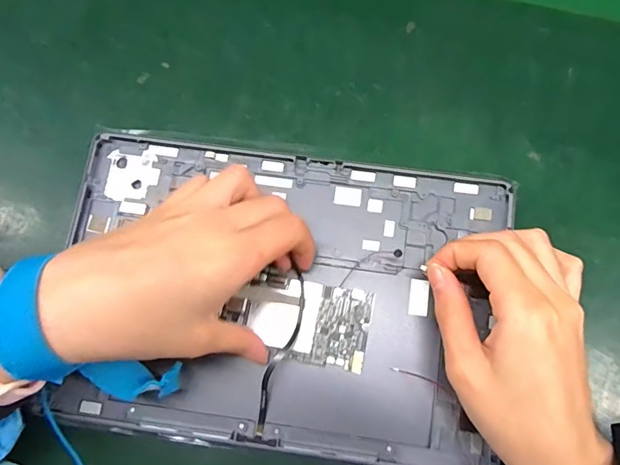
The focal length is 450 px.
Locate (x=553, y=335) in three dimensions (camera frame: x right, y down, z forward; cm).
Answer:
(10.4, 4.4, 18.8)

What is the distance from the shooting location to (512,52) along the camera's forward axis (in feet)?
1.05

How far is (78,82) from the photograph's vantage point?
33.3cm

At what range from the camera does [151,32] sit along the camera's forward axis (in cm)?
34.2

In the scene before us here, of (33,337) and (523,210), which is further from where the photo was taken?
(523,210)

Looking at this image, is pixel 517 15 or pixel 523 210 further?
pixel 517 15

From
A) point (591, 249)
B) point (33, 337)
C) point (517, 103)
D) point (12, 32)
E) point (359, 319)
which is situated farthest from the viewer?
point (12, 32)

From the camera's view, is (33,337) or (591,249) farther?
(591,249)

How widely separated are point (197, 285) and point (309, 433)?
0.360 feet

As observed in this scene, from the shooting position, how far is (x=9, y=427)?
0.24 metres

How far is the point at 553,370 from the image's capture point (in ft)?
0.61

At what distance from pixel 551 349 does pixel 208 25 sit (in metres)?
0.31

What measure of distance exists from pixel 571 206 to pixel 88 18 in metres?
0.36

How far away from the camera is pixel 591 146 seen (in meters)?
0.30

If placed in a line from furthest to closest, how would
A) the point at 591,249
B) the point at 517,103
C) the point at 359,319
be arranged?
the point at 517,103, the point at 591,249, the point at 359,319

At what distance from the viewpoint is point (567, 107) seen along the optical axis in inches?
12.07

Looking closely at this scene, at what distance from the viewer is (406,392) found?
0.25m

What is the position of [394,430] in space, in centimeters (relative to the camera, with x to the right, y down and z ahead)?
(4.6, 10.8, 24.2)

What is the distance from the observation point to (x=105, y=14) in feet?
1.14

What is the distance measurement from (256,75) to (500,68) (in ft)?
0.56

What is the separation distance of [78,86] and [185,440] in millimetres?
251

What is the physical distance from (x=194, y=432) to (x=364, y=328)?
10.8 centimetres

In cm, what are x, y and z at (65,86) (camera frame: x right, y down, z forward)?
(-17.2, -10.2, 33.2)
